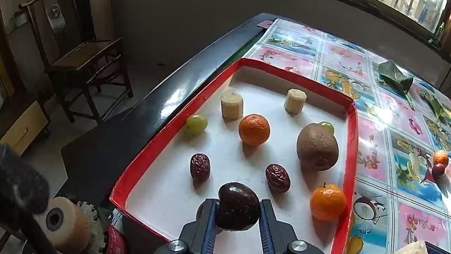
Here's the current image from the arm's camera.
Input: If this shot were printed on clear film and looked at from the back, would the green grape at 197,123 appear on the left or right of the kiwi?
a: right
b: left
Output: a
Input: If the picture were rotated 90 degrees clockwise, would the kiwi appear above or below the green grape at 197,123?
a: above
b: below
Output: b
